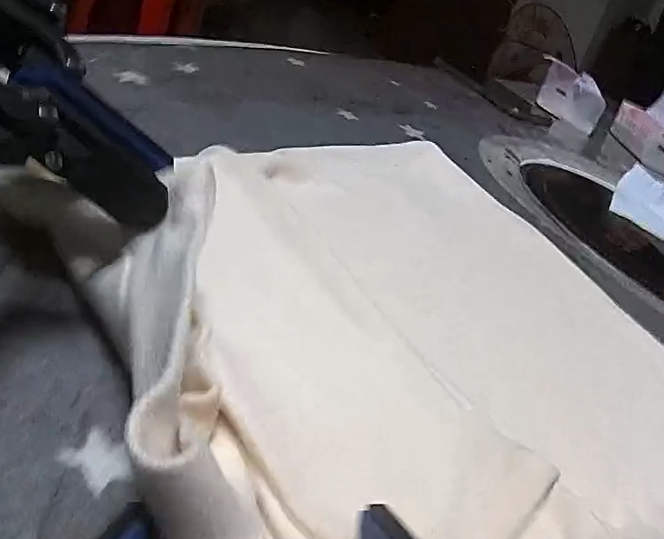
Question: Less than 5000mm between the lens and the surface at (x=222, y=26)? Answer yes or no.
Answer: Yes.

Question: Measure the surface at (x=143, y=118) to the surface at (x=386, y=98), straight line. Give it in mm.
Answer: 280mm.

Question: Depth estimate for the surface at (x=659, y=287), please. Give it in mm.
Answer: 479mm.

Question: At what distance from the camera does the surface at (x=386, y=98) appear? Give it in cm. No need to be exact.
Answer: 60cm.

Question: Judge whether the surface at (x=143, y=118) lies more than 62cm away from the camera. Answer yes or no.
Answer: No.

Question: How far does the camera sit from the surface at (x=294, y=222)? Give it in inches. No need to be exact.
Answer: 12in.

